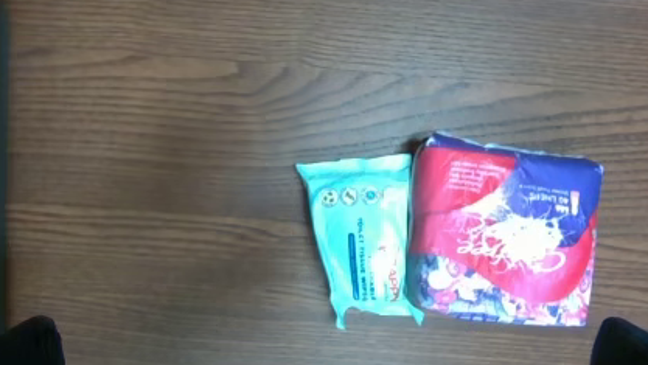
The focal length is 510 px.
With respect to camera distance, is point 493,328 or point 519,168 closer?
point 519,168

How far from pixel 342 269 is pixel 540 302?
5.47 inches

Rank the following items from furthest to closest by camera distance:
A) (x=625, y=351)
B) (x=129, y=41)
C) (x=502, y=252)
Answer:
(x=129, y=41) → (x=502, y=252) → (x=625, y=351)

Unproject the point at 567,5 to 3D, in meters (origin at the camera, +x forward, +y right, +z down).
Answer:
(0.413, 0.201, -0.146)

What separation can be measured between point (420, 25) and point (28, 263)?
36.2 centimetres

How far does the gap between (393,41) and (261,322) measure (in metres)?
0.248

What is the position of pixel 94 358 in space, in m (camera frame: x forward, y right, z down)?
(0.394, -0.180, 0.137)

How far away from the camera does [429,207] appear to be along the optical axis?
35.6 centimetres

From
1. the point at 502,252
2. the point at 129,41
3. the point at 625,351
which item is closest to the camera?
the point at 625,351

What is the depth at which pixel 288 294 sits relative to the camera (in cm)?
40.2

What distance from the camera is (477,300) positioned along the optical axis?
35.1cm

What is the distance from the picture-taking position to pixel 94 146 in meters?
0.392

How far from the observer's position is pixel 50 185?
1.281 feet

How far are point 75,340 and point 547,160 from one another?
0.383 meters

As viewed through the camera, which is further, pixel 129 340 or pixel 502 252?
pixel 129 340

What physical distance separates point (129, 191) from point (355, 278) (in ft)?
0.614

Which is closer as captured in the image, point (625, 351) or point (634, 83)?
point (625, 351)

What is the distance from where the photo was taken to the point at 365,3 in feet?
1.322

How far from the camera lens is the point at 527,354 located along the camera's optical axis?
414 millimetres

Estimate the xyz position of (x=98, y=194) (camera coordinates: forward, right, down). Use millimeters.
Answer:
(393, -177, 10)

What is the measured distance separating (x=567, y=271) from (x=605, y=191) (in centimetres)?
10.4

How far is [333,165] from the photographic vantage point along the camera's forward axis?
396mm

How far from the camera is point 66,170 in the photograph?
39.1cm
